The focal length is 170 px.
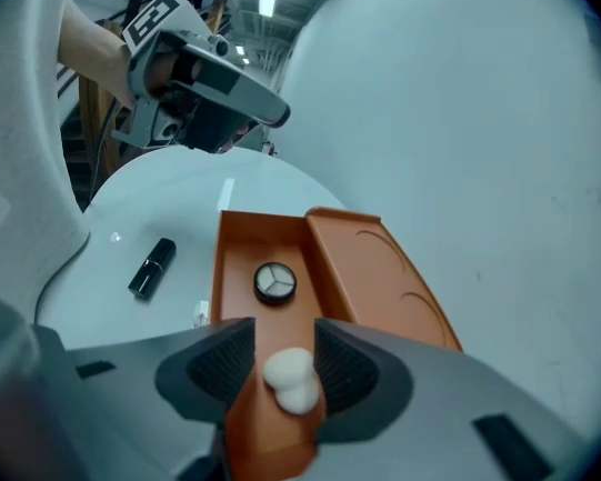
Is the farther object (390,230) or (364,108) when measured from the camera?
(364,108)

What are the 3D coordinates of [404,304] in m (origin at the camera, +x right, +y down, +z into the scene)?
(0.116, 0.071, 0.166)

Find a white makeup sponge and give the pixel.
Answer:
[292,380]

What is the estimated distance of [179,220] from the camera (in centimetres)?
21.9

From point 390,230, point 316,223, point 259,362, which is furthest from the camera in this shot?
point 390,230

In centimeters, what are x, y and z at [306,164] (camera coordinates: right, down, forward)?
(3.2, -38.4, 80.7)

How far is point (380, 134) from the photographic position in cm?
36.6

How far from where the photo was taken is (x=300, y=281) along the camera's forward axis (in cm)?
21.6

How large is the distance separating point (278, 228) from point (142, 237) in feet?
0.634

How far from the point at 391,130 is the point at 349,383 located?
466 mm

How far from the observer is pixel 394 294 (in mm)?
171

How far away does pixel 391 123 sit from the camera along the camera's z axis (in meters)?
0.331

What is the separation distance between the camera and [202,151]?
40.2cm

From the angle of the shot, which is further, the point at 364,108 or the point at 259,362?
the point at 364,108

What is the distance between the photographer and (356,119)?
455 millimetres

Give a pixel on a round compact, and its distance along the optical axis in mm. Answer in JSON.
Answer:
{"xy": [276, 282], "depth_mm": 185}

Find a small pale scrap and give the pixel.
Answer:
(202, 311)

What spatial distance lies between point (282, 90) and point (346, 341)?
2973mm

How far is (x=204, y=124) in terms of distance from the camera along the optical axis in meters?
0.137

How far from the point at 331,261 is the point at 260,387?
0.139 meters
